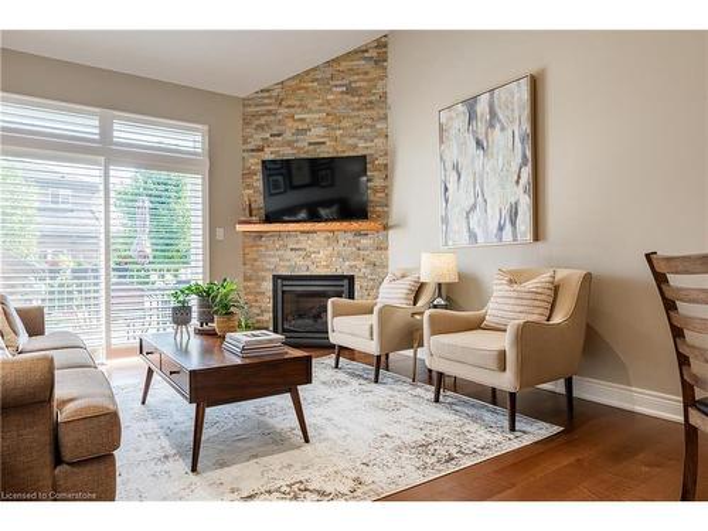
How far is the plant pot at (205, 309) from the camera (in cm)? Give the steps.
Opposite edges: (204, 297), (205, 325)
Actual size ~ 18.9 cm
Size in the image = sqrt((205 - 204)**2 + (325 - 297)**2) = 28 px
Focal length ~ 460 px
Distance from the camera = focal length * actual size / size in the image = 460 * 18.9 / 28 = 310.5 cm
